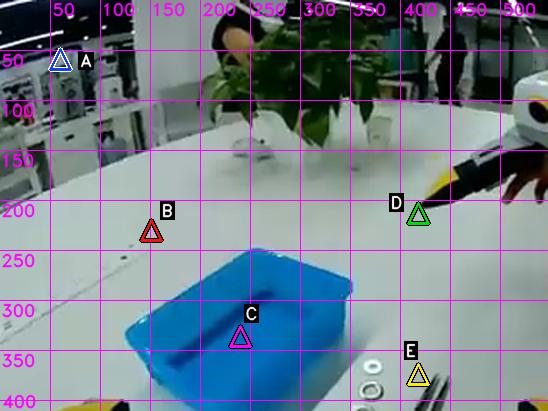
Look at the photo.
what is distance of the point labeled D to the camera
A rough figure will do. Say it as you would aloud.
Twenty-one inches.
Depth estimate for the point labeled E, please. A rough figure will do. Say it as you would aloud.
Ten inches.
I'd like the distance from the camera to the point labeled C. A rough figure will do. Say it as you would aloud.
Thirteen inches.
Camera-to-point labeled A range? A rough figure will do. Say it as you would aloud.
One hundred sixty-four inches.
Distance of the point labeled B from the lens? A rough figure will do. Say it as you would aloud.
Twenty-two inches.
